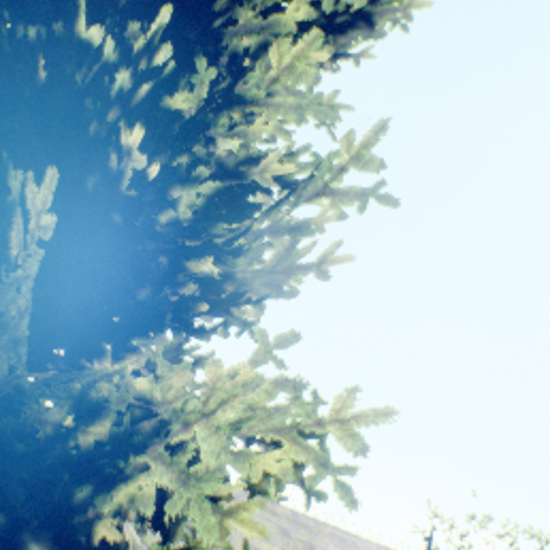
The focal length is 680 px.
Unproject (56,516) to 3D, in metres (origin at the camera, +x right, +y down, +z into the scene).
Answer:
(-1.73, 1.90, 5.20)

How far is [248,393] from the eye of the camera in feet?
15.4

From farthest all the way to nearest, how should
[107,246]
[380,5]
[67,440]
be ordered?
[380,5], [107,246], [67,440]

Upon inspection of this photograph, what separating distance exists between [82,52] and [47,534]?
4197mm

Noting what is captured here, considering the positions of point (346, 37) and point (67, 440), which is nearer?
point (67, 440)

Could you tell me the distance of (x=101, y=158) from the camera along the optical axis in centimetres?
634

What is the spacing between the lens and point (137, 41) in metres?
7.08

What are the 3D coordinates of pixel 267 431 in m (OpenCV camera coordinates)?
(-0.11, 1.58, 6.95)

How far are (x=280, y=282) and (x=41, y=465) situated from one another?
428cm

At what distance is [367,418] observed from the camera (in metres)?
6.93

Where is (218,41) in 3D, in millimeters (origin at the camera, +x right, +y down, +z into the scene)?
(-833, -3292, 9558)

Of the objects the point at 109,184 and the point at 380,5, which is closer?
the point at 109,184

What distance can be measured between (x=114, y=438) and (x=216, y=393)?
2.60 feet

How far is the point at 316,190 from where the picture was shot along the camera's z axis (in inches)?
331

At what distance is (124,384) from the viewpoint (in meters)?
4.80

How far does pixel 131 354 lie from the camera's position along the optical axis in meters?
7.55

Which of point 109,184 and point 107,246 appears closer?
point 109,184

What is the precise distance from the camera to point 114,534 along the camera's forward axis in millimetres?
6849

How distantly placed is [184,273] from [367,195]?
104 inches

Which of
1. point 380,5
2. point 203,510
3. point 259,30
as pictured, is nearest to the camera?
point 203,510

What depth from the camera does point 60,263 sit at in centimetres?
707

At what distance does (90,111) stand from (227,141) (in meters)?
1.51

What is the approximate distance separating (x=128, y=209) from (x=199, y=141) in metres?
2.08
